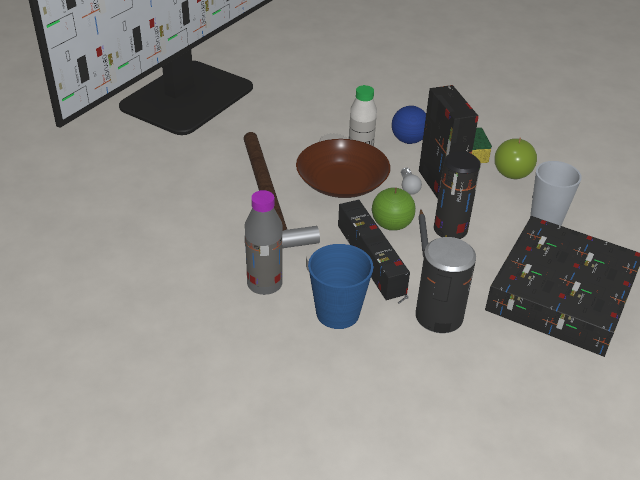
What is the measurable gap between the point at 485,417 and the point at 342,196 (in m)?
0.44

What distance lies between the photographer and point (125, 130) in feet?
4.73

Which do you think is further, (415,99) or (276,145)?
(415,99)

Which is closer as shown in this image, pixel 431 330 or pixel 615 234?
pixel 431 330

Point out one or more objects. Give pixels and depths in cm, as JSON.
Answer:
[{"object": "box", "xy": [564, 284], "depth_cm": 110.3}, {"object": "bottle", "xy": [363, 115], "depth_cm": 134.4}]

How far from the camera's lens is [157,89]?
153.3 cm

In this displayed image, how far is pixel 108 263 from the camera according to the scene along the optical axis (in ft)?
3.87

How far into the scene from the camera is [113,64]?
1.32 meters

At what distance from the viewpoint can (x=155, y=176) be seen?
134.3 cm

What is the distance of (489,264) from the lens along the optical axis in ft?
3.94

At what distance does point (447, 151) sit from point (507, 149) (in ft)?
0.46

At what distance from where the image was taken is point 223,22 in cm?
153.0

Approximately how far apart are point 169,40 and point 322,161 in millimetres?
348

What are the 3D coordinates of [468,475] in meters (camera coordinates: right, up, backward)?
(0.170, -0.270, -0.929)

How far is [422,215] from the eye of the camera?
1.27 m

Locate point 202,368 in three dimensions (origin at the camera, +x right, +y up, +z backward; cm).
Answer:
(-15.1, -16.5, -103.7)

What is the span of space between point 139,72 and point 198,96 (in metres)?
0.16

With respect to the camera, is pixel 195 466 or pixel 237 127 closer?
pixel 195 466
